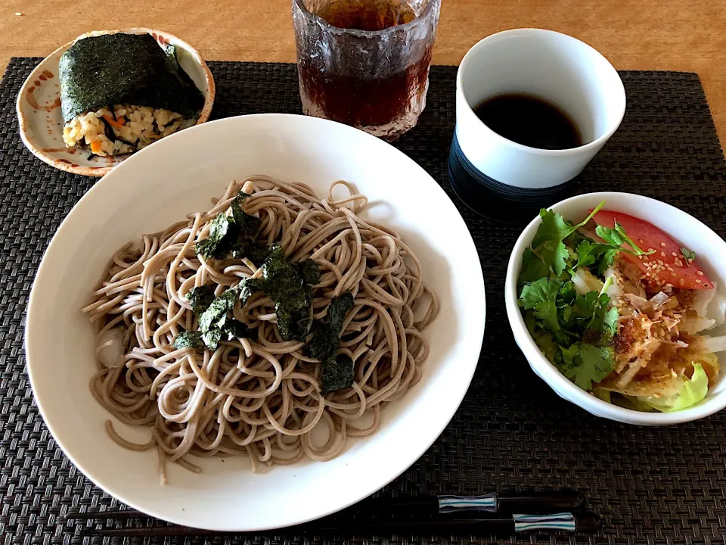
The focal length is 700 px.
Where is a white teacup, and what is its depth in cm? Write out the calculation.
Position in the image: (549, 80)
Opposite edges: (476, 210), (576, 39)
Size in the image = sqrt((576 - 476)^2 + (210 - 39)^2) = 198 px
Physical size: about 10.0 cm
Depth = focal length * physical size / size in the image = 700 * 10.0 / 198 = 35.4 cm
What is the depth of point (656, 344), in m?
0.30
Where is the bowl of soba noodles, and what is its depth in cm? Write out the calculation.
Position in the image: (255, 322)
Opposite edges: (36, 398), (475, 250)
Size in the image = sqrt((475 - 36)^2 + (398 - 250)^2) = 463 px
Physical size: about 21.2 cm
Depth = focal length * physical size / size in the image = 700 * 21.2 / 463 = 32.1 cm
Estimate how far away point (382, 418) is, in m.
0.32
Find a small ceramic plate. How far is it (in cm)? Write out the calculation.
Position in the image: (51, 116)
Opposite edges: (20, 134), (203, 60)
Size in the image = sqrt((203 - 20)^2 + (134 - 60)^2) = 197 px
Physical size: about 11.2 cm
Depth = focal length * physical size / size in the image = 700 * 11.2 / 197 = 39.8 cm
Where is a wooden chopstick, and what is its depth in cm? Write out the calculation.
Position in the image: (376, 527)
Opposite edges: (85, 534), (599, 523)
Size in the image = sqrt((599 - 85)^2 + (534 - 523)^2) = 514 px
Physical size: about 22.4 cm
Depth = focal length * physical size / size in the image = 700 * 22.4 / 514 = 30.5 cm
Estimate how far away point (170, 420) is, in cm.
31.1
